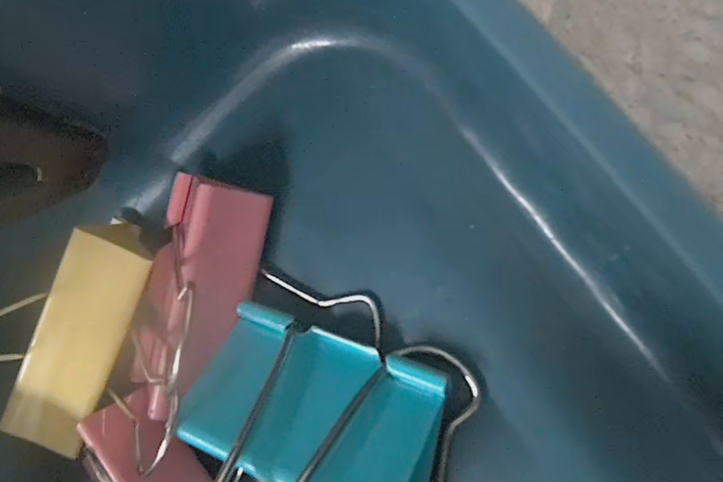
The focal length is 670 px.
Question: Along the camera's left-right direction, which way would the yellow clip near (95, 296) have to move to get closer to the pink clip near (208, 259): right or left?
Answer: right

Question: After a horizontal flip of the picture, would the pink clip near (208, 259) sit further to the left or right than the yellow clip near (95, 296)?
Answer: left

